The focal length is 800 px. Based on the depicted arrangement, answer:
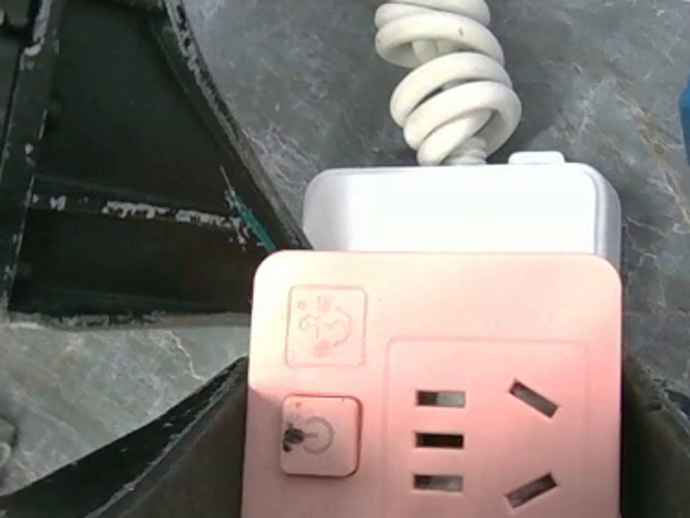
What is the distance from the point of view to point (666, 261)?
0.196 meters

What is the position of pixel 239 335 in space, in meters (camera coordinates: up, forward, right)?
(-0.023, 0.248, -0.031)

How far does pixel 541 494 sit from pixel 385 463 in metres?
0.024

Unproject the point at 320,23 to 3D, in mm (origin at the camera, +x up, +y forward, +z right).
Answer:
(72, 249, -6)

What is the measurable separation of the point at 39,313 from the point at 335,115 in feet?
0.380

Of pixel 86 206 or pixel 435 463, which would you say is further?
pixel 86 206

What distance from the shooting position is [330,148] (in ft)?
0.796

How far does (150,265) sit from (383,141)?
0.090 metres

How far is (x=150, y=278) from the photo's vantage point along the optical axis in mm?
171

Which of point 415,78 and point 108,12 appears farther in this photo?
point 415,78

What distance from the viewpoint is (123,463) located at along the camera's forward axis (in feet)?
0.320

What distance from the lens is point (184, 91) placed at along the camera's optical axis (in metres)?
0.163

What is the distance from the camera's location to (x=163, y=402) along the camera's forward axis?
0.846 ft

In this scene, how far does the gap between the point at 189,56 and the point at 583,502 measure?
0.352 ft

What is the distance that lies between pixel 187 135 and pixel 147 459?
0.275 feet

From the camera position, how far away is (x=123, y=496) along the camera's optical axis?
8.7cm

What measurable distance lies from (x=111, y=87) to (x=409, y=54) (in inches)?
3.34

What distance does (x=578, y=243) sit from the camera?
17.7cm

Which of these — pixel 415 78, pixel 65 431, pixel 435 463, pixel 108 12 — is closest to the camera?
pixel 435 463

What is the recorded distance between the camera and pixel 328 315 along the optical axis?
12.8cm

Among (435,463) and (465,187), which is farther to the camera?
(465,187)

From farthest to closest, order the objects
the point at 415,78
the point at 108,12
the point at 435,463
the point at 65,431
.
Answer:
the point at 65,431, the point at 415,78, the point at 108,12, the point at 435,463

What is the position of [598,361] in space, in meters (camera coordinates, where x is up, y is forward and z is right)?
(-0.015, 0.116, 0.038)
